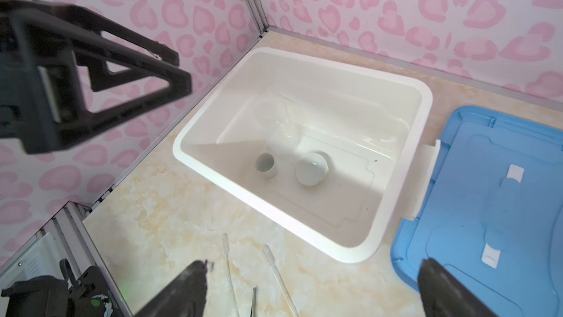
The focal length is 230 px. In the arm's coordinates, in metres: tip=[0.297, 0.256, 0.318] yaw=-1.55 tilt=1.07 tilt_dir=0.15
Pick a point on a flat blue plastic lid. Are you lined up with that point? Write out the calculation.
Flat blue plastic lid: pixel (516, 219)
Going straight down, the gripper lands at: (358, 295)
Error right in the picture ~ 0.248 m
Error up in the picture ~ 0.086 m
Picture right, in the arm's axes = (cos(yaw), sin(yaw)) = (cos(-1.55), sin(-1.55)) = (0.021, -1.000)
Picture up, in the arm's axes = (-sin(yaw), cos(yaw)) = (1.000, 0.021)
Move = error right * picture right + error up * picture up = 0.248 * (0.021, -1.000) + 0.086 * (1.000, 0.021) = (0.091, -0.246) m
New position = tip + move = (0.297, 0.256) + (0.091, -0.246) = (0.388, 0.010) m
Length of the move = sqrt(0.091**2 + (-0.246)**2) = 0.262 m
Lined up (within 0.02 m)? 0.262 >= 0.02, so no
